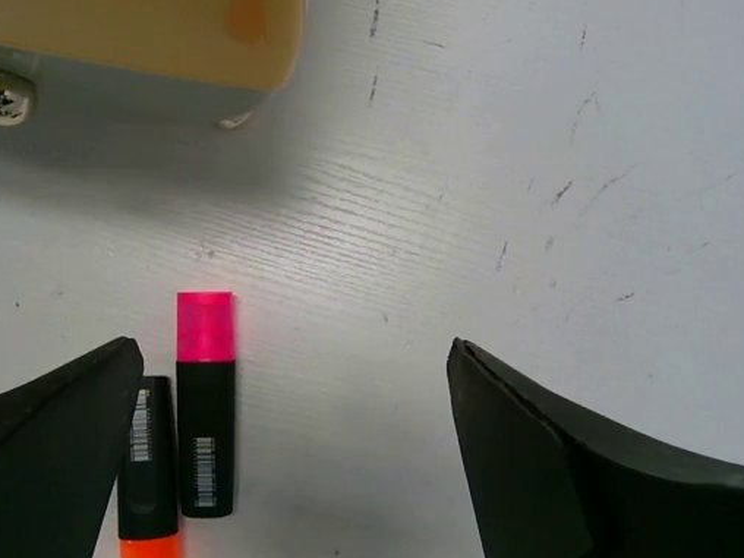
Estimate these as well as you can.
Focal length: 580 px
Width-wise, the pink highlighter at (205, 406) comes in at 0.027 m.
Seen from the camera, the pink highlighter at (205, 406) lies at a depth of 0.263 m.
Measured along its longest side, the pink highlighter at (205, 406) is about 0.104 m.
